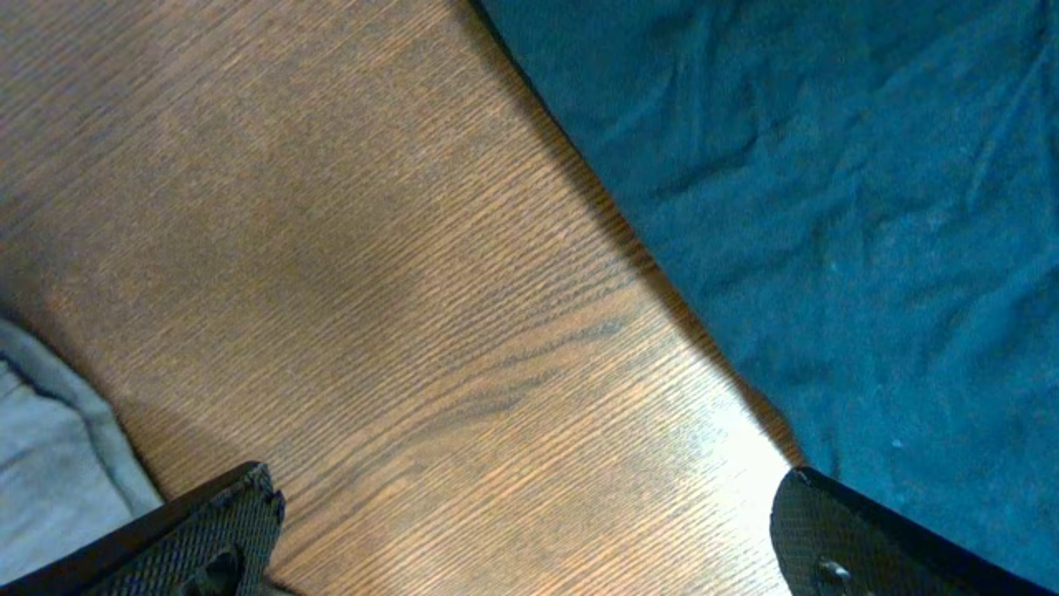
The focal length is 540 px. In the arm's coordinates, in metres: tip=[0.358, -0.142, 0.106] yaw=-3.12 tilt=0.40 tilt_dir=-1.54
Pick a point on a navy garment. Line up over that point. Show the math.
Navy garment: pixel (814, 139)
Spot straight below the gripper: (527, 375)
Offset right in the image ≈ 0.100 m
Offset up in the image ≈ 0.087 m
Image right, in the arm's axes = (cos(yaw), sin(yaw)) = (cos(-3.12), sin(-3.12)) = (-1.000, -0.022)
Image up, in the arm's axes = (-sin(yaw), cos(yaw)) = (0.022, -1.000)
Move = offset right · image right + offset up · image up = 0.100 · (-1.000, -0.022) + 0.087 · (0.022, -1.000) = (-0.098, -0.089) m
Goal = tip + move = (0.358, -0.142) + (-0.098, -0.089) = (0.260, -0.231) m
Length of the move = √((-0.098)² + (-0.089)²) = 0.132 m
Lined up to begin with (within 0.02 m)? 0.132 ≥ 0.02, so no
